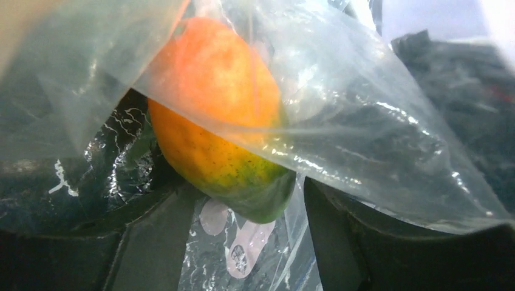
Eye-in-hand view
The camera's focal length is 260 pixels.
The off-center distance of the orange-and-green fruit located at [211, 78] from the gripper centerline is 13 millimetres left.
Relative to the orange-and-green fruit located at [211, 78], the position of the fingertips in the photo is lower.
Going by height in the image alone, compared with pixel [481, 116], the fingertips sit lower.
